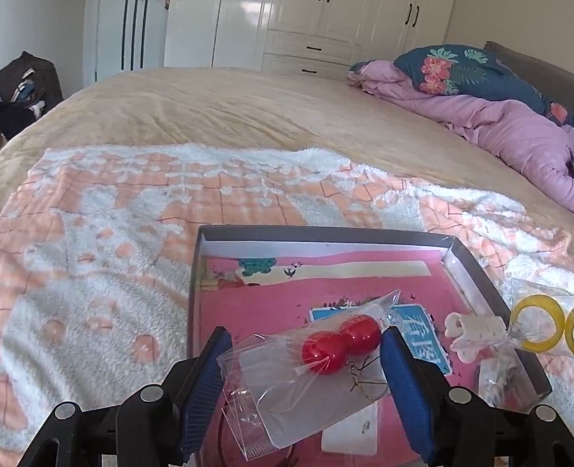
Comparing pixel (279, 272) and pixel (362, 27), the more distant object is pixel (362, 27).
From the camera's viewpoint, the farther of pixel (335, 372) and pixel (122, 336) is pixel (122, 336).
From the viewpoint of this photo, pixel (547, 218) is 24 inches away.
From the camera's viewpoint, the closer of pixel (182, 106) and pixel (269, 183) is pixel (269, 183).
